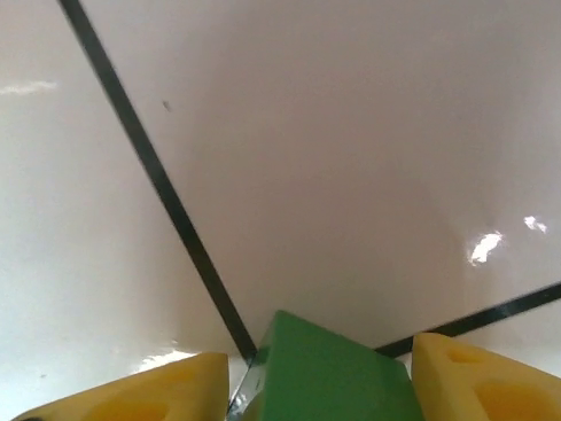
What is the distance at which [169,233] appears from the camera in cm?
9.7

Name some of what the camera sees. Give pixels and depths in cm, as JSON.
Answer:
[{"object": "green lego", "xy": [332, 415], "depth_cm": 7.1}]

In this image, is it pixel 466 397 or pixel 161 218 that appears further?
pixel 161 218

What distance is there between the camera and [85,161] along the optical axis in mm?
94

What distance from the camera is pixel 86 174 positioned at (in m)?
0.095

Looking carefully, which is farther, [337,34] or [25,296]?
[25,296]

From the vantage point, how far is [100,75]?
0.089 meters

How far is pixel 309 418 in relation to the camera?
0.069 metres

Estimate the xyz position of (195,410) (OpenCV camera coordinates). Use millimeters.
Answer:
(-13, 30, 68)

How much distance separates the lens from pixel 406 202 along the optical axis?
91 millimetres

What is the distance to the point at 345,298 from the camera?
97 millimetres

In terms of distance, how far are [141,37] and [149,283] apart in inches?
2.00

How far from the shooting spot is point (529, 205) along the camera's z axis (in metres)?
0.089

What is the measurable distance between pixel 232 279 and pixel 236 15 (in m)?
0.053

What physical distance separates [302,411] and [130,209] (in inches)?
2.11

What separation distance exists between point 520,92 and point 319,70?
3.8 centimetres

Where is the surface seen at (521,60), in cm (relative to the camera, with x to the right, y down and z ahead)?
(4.5, -2.8, 8.2)
